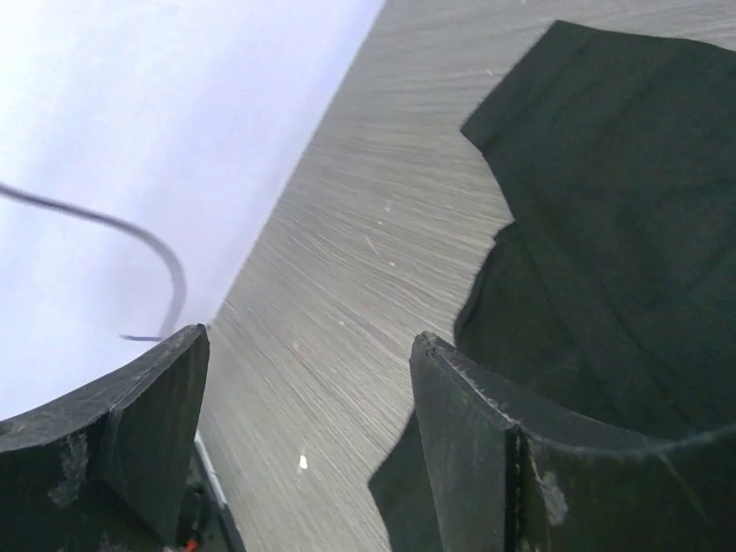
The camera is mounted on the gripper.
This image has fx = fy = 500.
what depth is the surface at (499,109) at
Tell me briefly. The surface at (499,109) lies at roughly 16.3 inches from the camera.
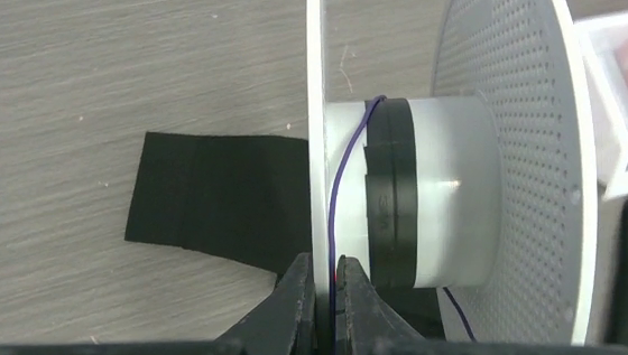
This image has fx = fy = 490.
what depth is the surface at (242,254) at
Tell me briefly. The surface at (242,254) lies at roughly 17.8 inches from the camera.
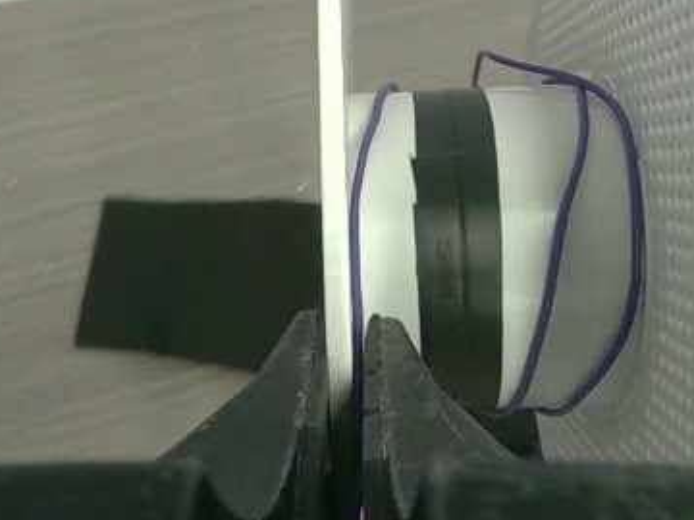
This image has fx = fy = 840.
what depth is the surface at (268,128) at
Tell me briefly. The surface at (268,128) lies at roughly 24.9 inches from the camera.
